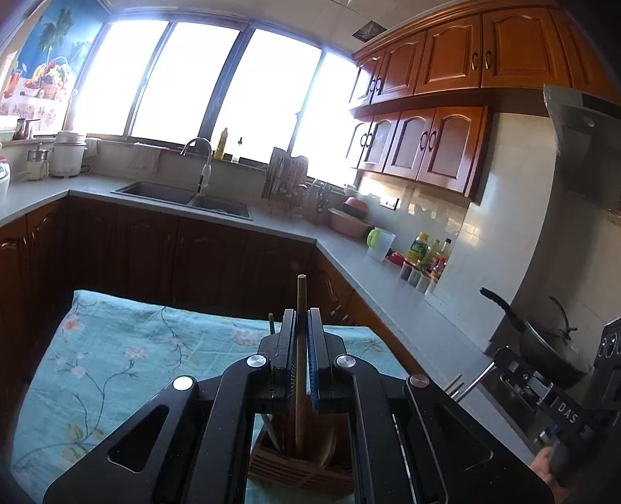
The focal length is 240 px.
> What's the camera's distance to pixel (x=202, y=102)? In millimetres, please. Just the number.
1436
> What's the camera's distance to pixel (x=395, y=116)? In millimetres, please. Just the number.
1186
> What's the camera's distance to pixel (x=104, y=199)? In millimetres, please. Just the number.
879
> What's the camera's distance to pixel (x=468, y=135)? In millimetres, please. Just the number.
712
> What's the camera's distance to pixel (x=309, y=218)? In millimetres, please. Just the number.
1642
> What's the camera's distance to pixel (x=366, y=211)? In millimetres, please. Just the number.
1657
